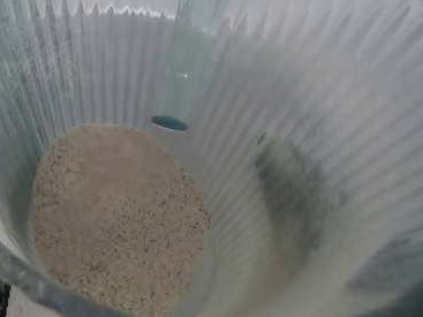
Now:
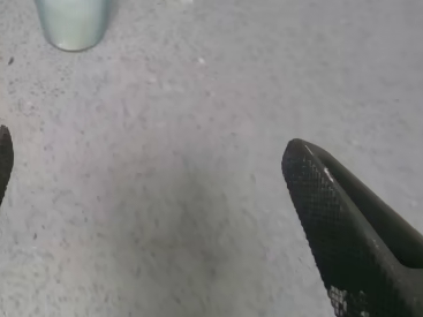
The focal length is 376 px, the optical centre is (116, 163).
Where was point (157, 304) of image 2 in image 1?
out of view
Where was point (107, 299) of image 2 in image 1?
out of view
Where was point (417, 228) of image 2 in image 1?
out of view
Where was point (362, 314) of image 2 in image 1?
on the gripper
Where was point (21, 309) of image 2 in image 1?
out of view
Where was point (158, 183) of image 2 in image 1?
out of view
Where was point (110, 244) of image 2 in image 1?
out of view
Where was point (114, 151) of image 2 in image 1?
out of view
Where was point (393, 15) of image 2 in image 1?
out of view
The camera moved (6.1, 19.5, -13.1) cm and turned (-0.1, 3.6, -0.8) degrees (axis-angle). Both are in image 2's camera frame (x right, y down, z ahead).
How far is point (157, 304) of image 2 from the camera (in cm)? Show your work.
Same point in image 1: out of view, so can't triangulate
Depth: about 32.3 cm
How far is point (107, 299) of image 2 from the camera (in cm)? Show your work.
Same point in image 1: out of view, so can't triangulate
Depth: about 32.2 cm
